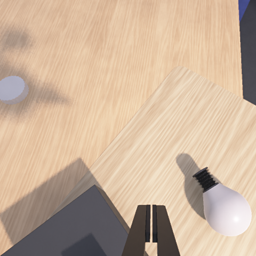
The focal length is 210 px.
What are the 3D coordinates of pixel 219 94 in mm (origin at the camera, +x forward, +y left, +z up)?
(364, -162, 59)

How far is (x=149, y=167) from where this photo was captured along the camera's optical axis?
1.062ft

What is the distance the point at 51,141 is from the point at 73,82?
11.6cm

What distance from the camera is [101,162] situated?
0.334 metres

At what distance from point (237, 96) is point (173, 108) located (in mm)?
116

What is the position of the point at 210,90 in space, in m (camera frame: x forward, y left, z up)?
(0.369, -0.148, 0.067)

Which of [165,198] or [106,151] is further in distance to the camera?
[106,151]

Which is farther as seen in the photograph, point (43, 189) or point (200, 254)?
point (43, 189)

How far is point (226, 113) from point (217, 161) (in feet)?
0.283

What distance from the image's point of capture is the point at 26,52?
0.441m

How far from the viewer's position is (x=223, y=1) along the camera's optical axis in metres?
0.459

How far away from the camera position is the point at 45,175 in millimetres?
335

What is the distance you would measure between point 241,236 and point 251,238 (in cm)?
1.3

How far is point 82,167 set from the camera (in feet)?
1.100

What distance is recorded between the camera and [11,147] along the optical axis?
35.9 cm

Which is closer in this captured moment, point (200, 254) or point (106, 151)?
point (200, 254)

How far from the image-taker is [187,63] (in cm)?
39.8
